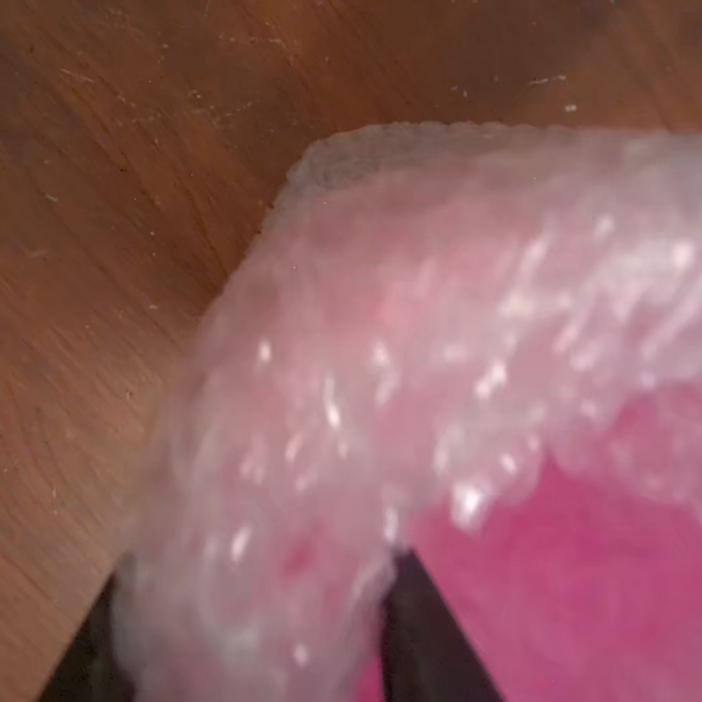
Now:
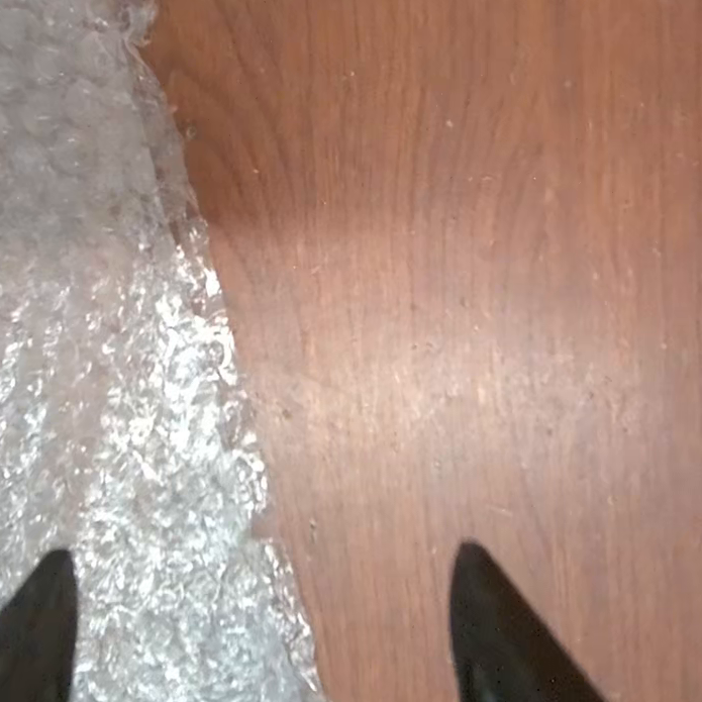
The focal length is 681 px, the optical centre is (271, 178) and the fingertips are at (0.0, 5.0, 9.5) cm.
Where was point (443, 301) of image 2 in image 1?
[51, 557]
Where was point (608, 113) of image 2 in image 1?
[68, 350]
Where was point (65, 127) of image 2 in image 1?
out of view
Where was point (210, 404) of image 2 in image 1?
out of view
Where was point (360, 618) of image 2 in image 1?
out of view
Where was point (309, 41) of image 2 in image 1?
out of view
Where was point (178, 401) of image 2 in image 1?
out of view
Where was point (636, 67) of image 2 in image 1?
[64, 308]
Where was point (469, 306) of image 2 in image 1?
[71, 543]
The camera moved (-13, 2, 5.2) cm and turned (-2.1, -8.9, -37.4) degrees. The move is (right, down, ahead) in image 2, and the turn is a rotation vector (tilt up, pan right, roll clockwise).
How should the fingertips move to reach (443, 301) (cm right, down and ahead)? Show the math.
Same point in image 1: (51, 557)
Lens distortion: small
With the camera's turn undone = (51, 557) rotated by (2.1, 8.9, 37.4) degrees = (-3, 343)
Shift in x = -3 − 443 = -446 px
Pixels from centre = -3 − 271 = -274 px
Depth = (focal length × move right − pixels from centre × move ahead) / shift = (681 × (-13) − (-274) × 5.2) / (-446) = (-8853 − (-1424.8)) / (-446) = -7428.2 / (-446) = 16.7 cm
Right of the camera ≈ 4.2 cm
Down from the camera ≈ 2.8 cm
From the fingertips = (right, down, depth) − fingertips = (4.2, 2.8, 16.7) − (0.0, 5.0, 9.5) = (4.2, -2.2, 7.2) cm
Between the fingers? no
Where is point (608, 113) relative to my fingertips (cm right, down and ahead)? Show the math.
Same point in image 1: (68, 350)
Lens distortion: small
With the camera's turn undone = (68, 350) rotated by (2.1, 8.9, 37.4) degrees = (121, 200)
Shift in x = 121 − 608 = -487 px
Pixels from centre = 121 − 271 = -150 px
Depth = (focal length × move right − pixels from centre × move ahead) / shift = (681 × (-13) − (-150) × 5.2) / (-487) = (-8853 − (-780)) / (-487) = -8073 / (-487) = 16.6 cm
Right of the camera = (x − centre x) × depth / focal length = (608 − 271) × 16.6 / 681 = 8.2 cm
Down from the camera = (y − centre y) × depth / focal length = (113 − 178) × 16.6 / 681 = -1.6 cm
From the fingertips = (right, down, depth) − fingertips = (8.2, -1.6, 16.6) − (0.0, 5.0, 9.5) = (8.2, -6.6, 7.1) cm
Between the fingers? no
